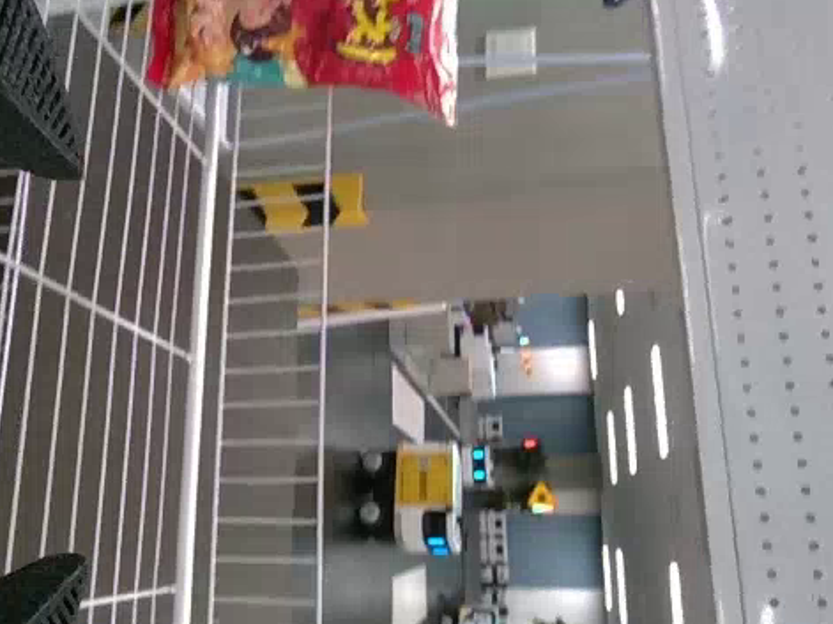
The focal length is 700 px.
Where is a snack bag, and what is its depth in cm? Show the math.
Location: (292, 15)
Endpoints: (152, 8), (456, 34)
Span in the image = sqrt((456 - 152)**2 + (34 - 8)**2) = 305 px
Real span ~ 22.2 cm
Distance from the camera = focal length * real span / span in the image = 700 * 22.2 / 305 = 51.0 cm
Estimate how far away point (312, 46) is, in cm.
49.4
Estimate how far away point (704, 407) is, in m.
0.44
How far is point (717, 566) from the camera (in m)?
0.42
